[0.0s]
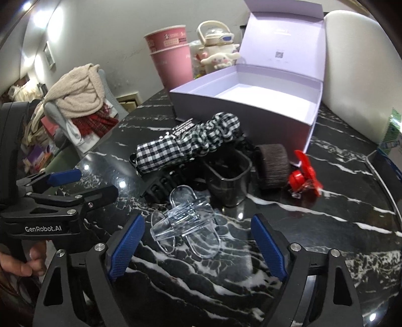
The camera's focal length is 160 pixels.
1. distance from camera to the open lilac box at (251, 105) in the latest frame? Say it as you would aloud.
sixteen centimetres
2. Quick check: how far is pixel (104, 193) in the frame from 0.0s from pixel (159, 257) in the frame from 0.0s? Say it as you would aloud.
eight centimetres
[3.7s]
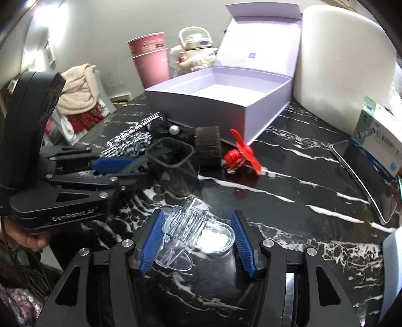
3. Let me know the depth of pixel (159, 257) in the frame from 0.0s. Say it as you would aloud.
twelve centimetres
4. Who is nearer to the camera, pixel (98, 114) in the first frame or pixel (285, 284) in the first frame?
pixel (285, 284) in the first frame
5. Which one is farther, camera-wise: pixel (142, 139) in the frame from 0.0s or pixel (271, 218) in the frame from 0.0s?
pixel (142, 139) in the frame from 0.0s
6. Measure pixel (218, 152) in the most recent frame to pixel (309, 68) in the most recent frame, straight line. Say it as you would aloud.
twenty-nine centimetres
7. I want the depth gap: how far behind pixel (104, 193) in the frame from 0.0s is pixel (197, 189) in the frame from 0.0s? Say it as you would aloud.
four centimetres
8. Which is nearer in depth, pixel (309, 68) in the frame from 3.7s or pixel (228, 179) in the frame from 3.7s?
pixel (228, 179) in the frame from 3.7s
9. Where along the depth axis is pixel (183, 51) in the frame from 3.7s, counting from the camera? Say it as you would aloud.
thirty-six centimetres
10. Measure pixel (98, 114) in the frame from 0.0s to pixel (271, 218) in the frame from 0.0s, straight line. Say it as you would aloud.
ninety-five centimetres
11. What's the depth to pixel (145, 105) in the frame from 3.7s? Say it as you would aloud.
thirty-six centimetres
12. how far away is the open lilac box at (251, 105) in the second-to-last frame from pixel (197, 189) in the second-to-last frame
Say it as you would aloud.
eleven centimetres
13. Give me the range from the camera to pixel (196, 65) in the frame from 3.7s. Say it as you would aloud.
thirty-five centimetres
